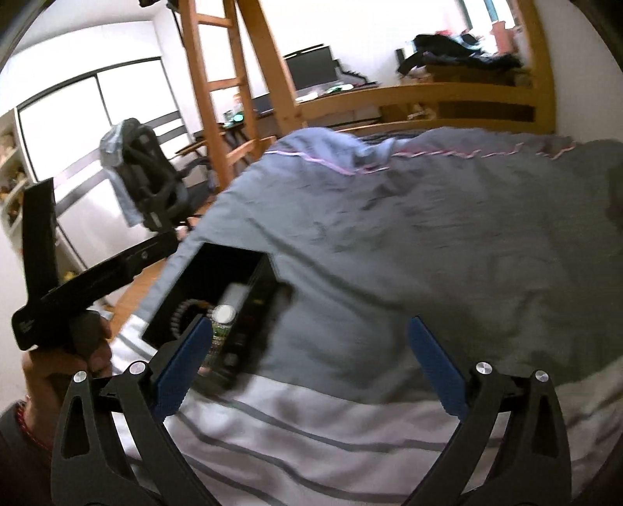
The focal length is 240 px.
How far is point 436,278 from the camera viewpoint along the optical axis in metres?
0.253

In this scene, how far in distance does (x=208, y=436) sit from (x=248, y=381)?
0.082 meters

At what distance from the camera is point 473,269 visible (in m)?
0.253

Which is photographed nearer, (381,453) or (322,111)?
(381,453)

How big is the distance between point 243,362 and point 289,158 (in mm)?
470

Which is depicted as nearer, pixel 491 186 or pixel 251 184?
pixel 491 186

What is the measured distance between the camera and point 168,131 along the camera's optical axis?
6.568 ft

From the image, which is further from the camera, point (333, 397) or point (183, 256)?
point (183, 256)

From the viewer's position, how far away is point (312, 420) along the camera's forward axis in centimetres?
18.5

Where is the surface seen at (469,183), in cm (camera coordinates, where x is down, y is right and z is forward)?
(-13.1, 30.2, 37.8)

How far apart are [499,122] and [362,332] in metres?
0.952

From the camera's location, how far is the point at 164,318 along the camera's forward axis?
27.2 cm

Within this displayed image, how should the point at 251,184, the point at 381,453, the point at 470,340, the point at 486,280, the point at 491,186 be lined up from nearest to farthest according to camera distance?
the point at 381,453
the point at 470,340
the point at 486,280
the point at 491,186
the point at 251,184

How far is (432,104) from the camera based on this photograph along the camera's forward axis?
80.4 centimetres

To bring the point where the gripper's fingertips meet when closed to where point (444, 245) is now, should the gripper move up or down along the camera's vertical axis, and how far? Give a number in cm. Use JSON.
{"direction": "up", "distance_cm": 4.5}

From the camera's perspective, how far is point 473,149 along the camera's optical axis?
455 millimetres

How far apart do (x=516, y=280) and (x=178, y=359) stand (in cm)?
33.3

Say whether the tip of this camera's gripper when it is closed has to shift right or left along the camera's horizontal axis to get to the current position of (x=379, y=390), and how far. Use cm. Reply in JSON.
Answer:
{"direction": "right", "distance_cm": 6.3}

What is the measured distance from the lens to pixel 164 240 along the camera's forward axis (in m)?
0.164

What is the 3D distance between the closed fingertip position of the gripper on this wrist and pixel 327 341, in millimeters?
136

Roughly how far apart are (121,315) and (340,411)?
1868mm

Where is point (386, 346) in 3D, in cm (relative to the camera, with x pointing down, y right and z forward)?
(9.9, 7.7, 22.8)

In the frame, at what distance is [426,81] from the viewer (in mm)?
741

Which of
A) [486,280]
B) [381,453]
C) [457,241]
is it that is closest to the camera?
[381,453]

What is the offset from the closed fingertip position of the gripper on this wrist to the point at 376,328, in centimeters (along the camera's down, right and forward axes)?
(4.7, 6.8, 11.6)

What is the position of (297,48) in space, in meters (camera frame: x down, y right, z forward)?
(-1.737, -0.124, 1.507)

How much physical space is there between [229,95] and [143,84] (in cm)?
101.3
